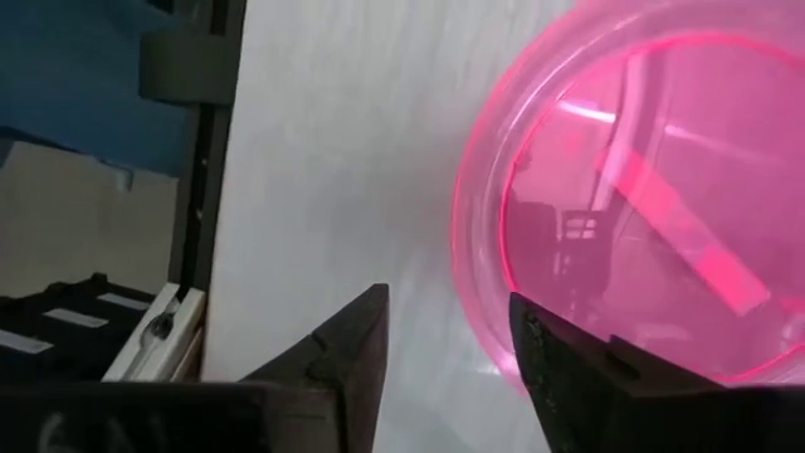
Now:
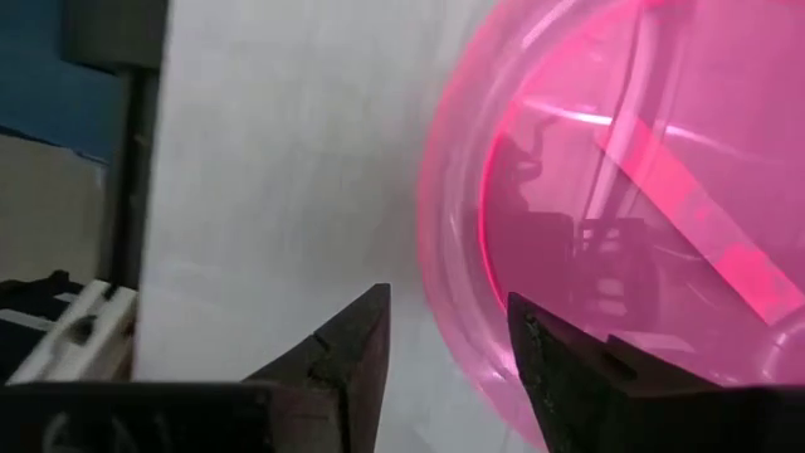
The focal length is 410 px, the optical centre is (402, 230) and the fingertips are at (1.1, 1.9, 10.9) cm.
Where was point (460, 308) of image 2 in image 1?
[483, 295]
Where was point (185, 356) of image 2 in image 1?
[248, 346]
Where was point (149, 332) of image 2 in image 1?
[217, 325]
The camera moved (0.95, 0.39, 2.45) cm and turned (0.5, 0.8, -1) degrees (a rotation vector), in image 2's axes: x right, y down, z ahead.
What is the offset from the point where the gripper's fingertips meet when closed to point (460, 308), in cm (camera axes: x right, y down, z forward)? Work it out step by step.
Match in image 1: (483, 295)
Lens distortion: small
Corrected for the turn = (483, 295) rotated by (-0.5, -0.8, 1) degrees = (476, 300)
Disparity in x = 476 - 460 = 16 px
Pixels from centre = 476 - 402 = 74 px
Depth = (focal length × move right - pixels from centre × move ahead) / disparity = (410 × 0.95 - 74 × 2.45) / 16 = (389.5 - 181.3) / 16 = 208.2 / 16 = 13.0 cm
Right of the camera = (x - centre x) × depth / focal length = (460 - 402) × 13.0 / 410 = 1.8 cm
Down from the camera = (y - centre y) × depth / focal length = (308 - 230) × 13.0 / 410 = 2.5 cm
Offset = (right, down, depth) - fingertips = (1.8, 2.5, 13.0) - (1.1, 1.9, 10.9) = (0.7, 0.6, 2.1) cm
Between the fingers? no
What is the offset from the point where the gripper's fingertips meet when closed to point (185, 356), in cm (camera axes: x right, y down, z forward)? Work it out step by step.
Match in image 1: (248, 346)
Lens distortion: small
Corrected for the turn = (248, 346) rotated by (-0.5, -0.8, 1) degrees = (239, 348)
Disparity in x = 239 - 185 = 54 px
Pixels from centre = 239 - 402 = -163 px
Depth = (focal length × move right - pixels from centre × move ahead) / disparity = (410 × 0.95 - (-163) × 2.45) / 54 = (389.5 - (-399.35)) / 54 = 788.85 / 54 = 14.6 cm
Right of the camera = (x - centre x) × depth / focal length = (185 - 402) × 14.6 / 410 = -7.7 cm
Down from the camera = (y - centre y) × depth / focal length = (356 - 230) × 14.6 / 410 = 4.5 cm
Offset = (right, down, depth) - fingertips = (-7.7, 4.5, 14.6) - (1.1, 1.9, 10.9) = (-8.8, 2.6, 3.7) cm
Between the fingers? no
